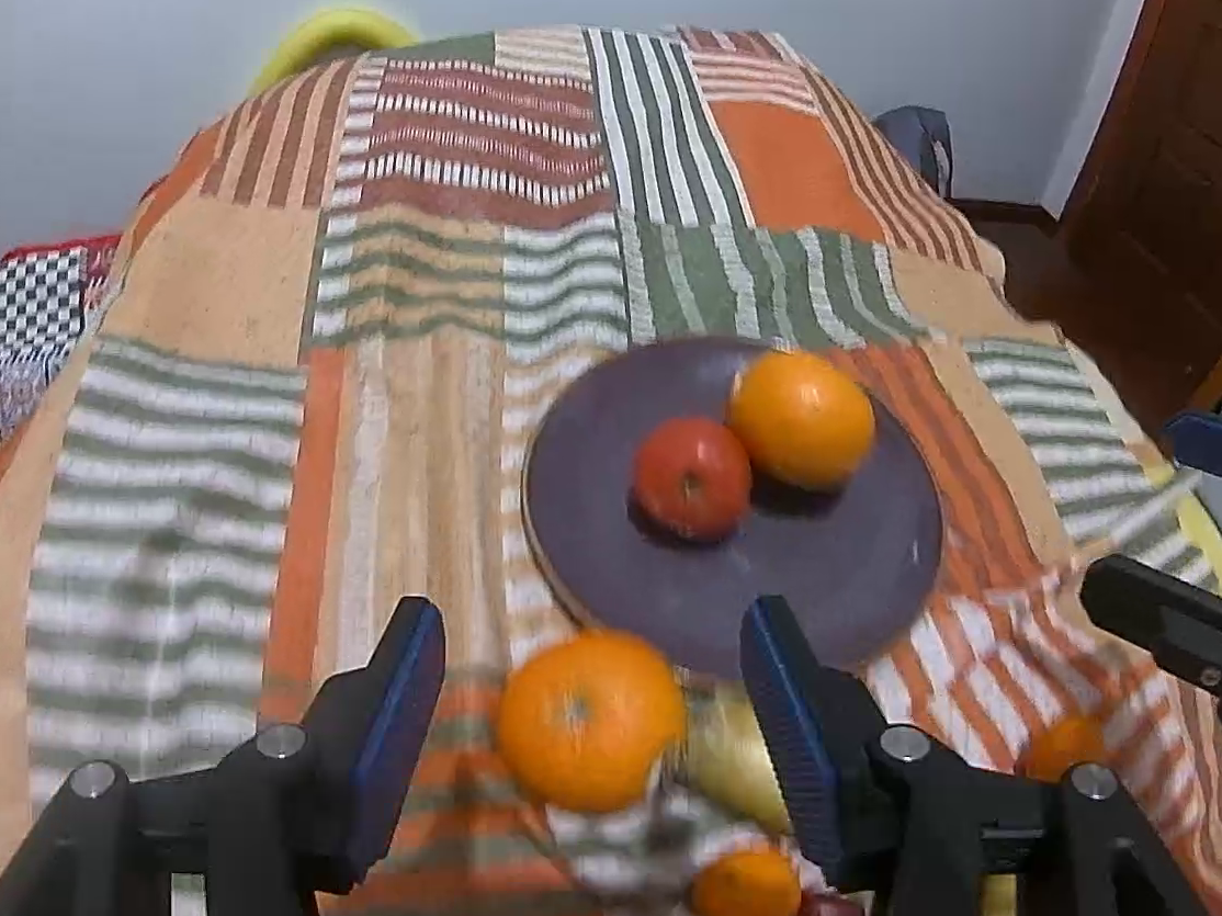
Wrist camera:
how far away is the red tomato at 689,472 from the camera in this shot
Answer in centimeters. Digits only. 26.9
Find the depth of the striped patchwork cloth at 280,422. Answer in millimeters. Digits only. 317
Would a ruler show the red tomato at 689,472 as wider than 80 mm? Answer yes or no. no
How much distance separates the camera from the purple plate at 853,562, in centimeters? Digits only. 28.5
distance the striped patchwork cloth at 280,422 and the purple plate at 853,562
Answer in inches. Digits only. 11.3
